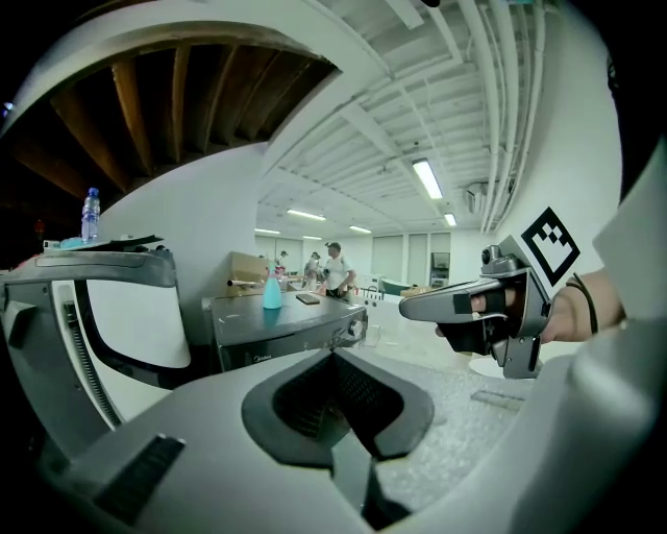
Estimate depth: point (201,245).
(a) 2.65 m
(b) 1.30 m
b
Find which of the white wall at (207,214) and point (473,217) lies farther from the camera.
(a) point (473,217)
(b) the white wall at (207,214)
a
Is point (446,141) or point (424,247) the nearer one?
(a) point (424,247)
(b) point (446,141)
b
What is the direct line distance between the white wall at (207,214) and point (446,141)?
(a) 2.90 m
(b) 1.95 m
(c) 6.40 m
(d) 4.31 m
a
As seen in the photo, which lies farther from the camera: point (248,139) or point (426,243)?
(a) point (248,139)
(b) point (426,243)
b
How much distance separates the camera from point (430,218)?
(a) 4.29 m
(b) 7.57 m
a
